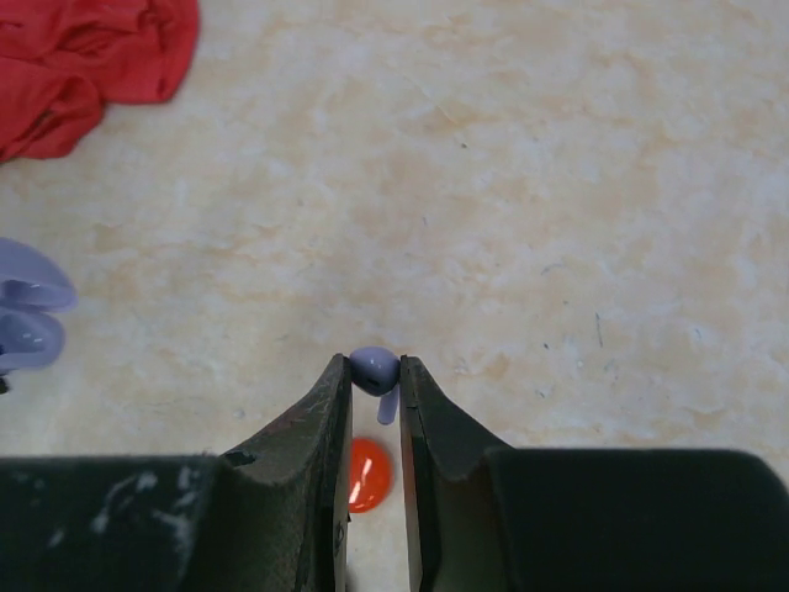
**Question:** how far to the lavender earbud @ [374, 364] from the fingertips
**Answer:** roughly 9 mm

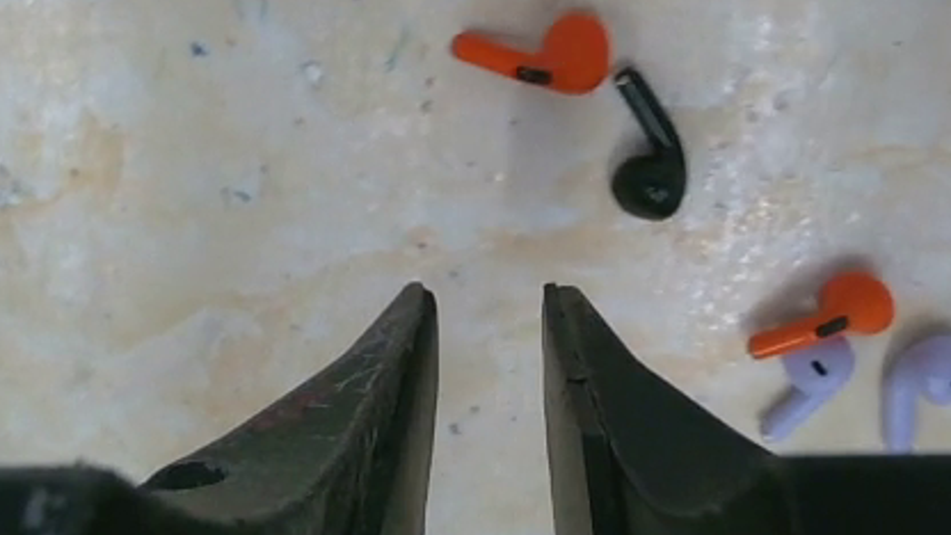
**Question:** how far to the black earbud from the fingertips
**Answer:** roughly 59 mm

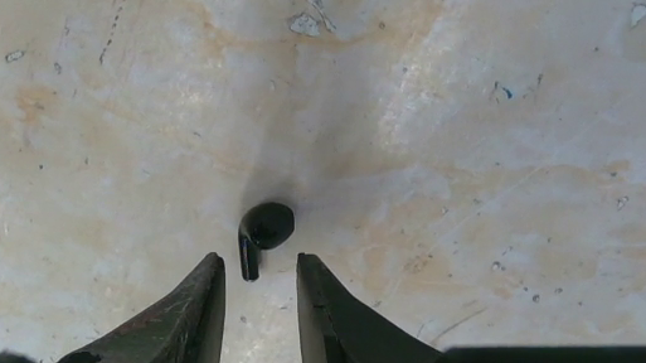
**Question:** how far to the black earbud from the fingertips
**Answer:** roughly 15 mm

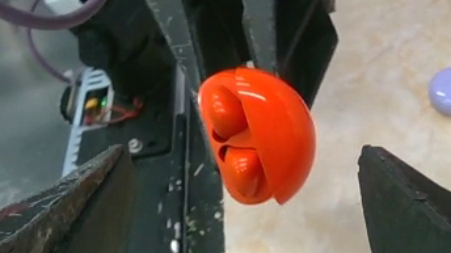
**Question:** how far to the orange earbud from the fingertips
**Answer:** roughly 13 mm

